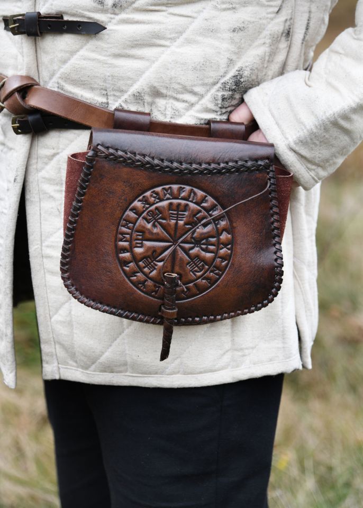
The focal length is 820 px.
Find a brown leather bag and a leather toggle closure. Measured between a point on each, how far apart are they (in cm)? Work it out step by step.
Brown leather bag: pixel (174, 223), depth ≈ 82.9 cm
Leather toggle closure: pixel (168, 311), depth ≈ 84.0 cm
Difference in the image plane ≈ 9.0 cm
Depth difference = 84.0 − 82.9 = 1.1 cm
Straight-line distance = √(difference in the image plane² + depth difference²) = √(9.0² + 1.1²) = 9.1 cm
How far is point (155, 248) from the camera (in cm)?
83.8
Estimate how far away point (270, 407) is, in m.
0.942
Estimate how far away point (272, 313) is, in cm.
92.5
